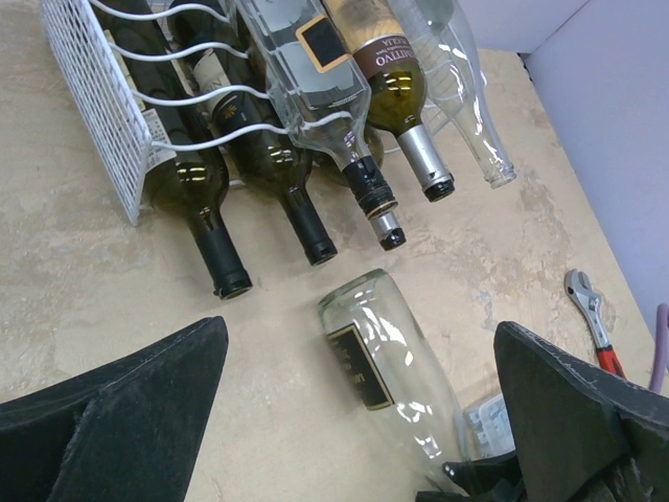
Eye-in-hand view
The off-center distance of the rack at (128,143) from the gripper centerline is 6.9 in left.
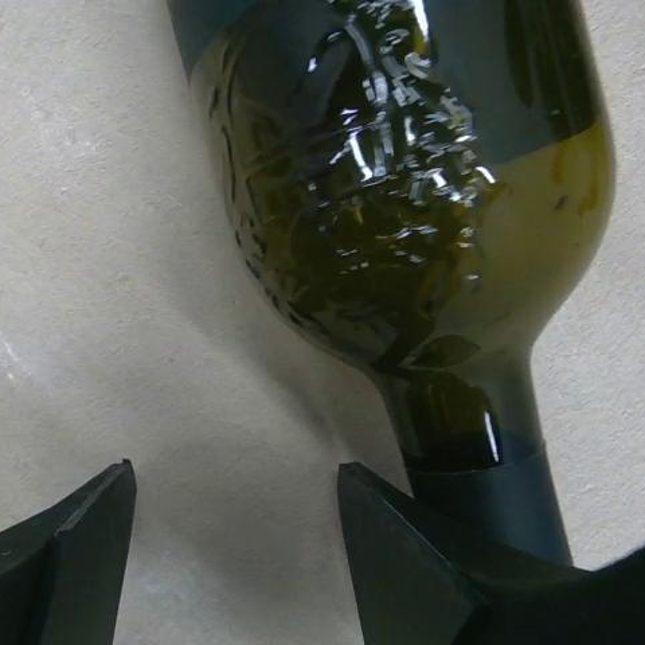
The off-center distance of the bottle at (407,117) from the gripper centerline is 1.1 in right.
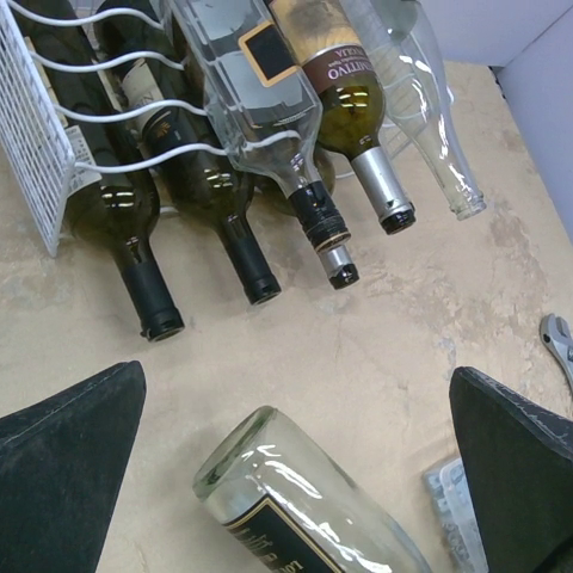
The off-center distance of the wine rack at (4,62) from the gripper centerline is 7.7 in left.
